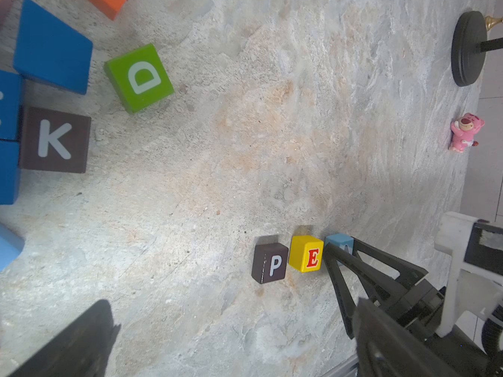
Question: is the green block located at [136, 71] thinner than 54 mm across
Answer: yes

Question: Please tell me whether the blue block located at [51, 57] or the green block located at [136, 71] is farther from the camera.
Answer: green block

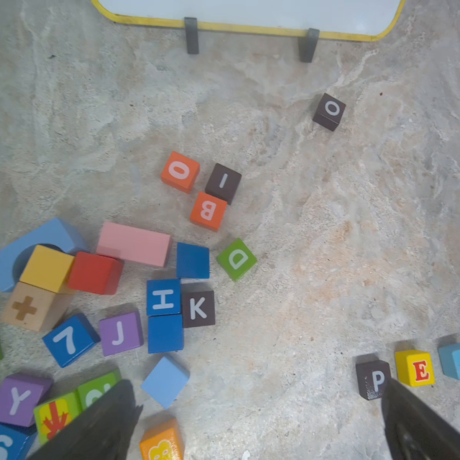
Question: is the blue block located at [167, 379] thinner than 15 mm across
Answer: no

